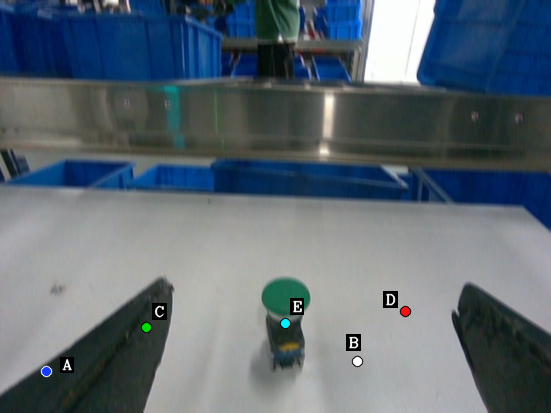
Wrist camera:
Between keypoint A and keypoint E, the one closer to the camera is keypoint A.
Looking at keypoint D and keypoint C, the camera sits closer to keypoint C.
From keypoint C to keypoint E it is 20 centimeters.
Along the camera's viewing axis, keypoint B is 31 centimeters out.
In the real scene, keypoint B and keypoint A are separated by 29 centimeters, point to point.
